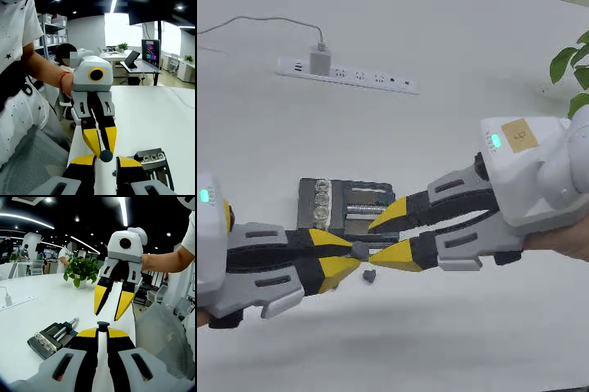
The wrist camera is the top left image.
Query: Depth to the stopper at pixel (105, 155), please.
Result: Approx. 0.12 m.
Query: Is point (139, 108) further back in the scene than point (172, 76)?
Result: No.
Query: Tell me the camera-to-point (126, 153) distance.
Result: Approx. 0.26 m.
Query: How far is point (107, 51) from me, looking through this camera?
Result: Approx. 2.78 m.
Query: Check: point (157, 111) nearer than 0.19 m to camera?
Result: No.
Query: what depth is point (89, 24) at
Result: Approx. 3.25 m.
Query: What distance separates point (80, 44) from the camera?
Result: Approx. 3.75 m.
